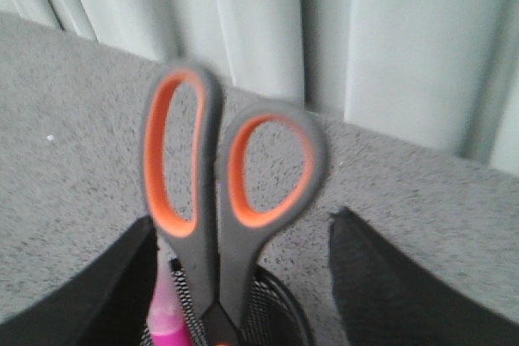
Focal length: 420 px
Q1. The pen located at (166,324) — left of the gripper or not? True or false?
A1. true

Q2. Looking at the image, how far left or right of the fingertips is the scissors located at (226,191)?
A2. 0.3 inches left

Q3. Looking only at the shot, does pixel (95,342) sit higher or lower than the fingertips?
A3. lower

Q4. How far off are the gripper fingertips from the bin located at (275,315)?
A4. 2.8 inches

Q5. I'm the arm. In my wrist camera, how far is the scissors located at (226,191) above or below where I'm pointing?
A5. 0.1 inches up

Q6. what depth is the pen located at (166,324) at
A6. 6.6 inches

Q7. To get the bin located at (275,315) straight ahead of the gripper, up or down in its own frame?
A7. down

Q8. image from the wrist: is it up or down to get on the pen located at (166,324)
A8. down

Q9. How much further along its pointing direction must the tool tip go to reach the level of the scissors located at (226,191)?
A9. 1.0 inches

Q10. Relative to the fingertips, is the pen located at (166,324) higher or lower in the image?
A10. lower

